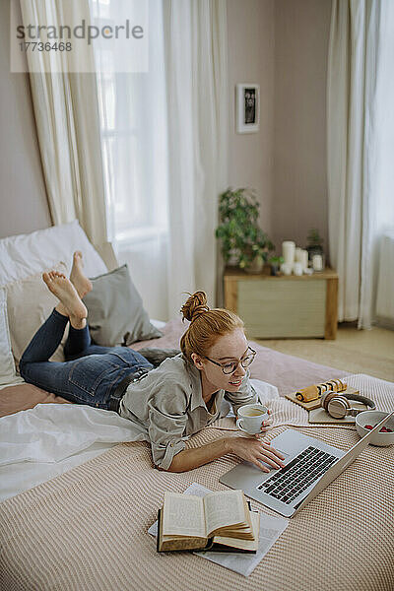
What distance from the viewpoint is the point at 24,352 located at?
224 cm

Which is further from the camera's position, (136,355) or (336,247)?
(336,247)

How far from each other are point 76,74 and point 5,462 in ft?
6.48

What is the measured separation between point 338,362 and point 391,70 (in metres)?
1.81

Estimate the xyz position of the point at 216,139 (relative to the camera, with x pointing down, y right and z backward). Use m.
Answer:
(-1.01, 0.12, -3.64)

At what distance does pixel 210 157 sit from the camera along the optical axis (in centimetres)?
361

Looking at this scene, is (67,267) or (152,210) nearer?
(67,267)

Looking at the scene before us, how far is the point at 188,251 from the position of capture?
142 inches

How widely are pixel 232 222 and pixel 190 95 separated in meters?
0.82

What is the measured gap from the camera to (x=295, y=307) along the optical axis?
366cm

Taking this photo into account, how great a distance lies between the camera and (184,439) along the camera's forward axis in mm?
1686

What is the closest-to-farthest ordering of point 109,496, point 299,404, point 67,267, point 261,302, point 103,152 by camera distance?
point 109,496, point 299,404, point 67,267, point 103,152, point 261,302

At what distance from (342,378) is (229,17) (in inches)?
104

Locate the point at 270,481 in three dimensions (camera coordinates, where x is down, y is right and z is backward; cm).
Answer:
(50, 20, -151)

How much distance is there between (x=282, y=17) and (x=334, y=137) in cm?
97

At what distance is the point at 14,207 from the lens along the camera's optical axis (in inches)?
107

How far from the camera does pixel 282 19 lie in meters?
3.91

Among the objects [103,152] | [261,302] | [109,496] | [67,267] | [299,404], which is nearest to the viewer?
[109,496]

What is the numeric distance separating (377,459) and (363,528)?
0.29 meters

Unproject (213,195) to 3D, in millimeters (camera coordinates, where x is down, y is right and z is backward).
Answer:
(-658, 107, -3688)

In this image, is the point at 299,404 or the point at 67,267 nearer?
the point at 299,404

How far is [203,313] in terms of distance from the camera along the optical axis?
166 cm

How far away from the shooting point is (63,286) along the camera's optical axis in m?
2.06
